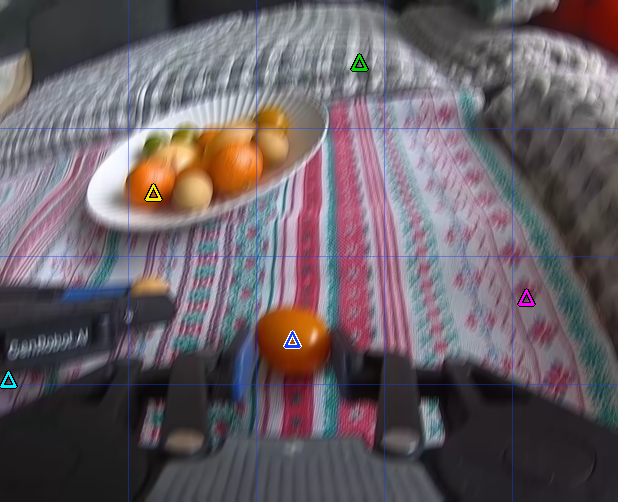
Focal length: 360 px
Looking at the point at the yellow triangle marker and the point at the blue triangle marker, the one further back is the point at the yellow triangle marker.
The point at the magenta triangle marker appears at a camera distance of 172 mm.
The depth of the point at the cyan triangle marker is 180 mm.
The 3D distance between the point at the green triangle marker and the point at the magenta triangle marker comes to 299 mm.
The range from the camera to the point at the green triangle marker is 356 mm.
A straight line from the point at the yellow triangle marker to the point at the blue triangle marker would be 170 mm long.
